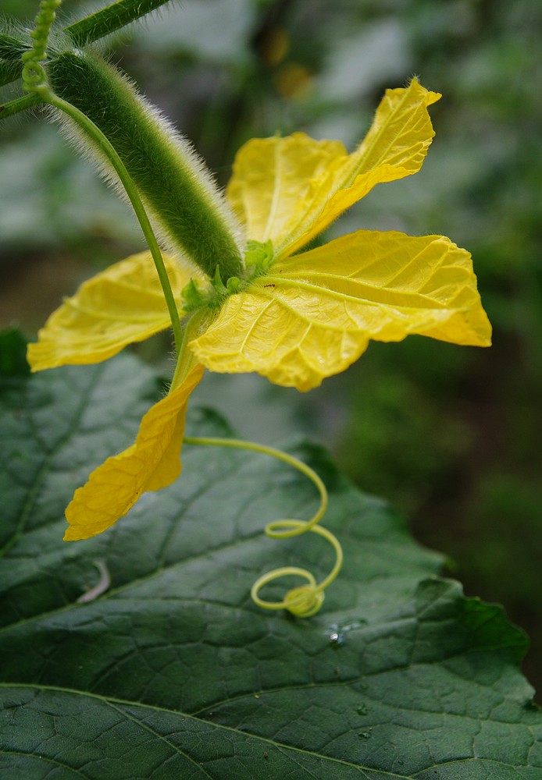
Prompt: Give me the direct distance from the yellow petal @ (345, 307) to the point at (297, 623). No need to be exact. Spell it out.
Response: seven centimetres

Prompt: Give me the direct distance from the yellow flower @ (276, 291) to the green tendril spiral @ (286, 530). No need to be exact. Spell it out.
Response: seven centimetres

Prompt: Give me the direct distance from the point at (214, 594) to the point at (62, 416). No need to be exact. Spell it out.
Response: six centimetres

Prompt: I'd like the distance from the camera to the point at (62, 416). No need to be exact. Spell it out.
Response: twenty-seven centimetres

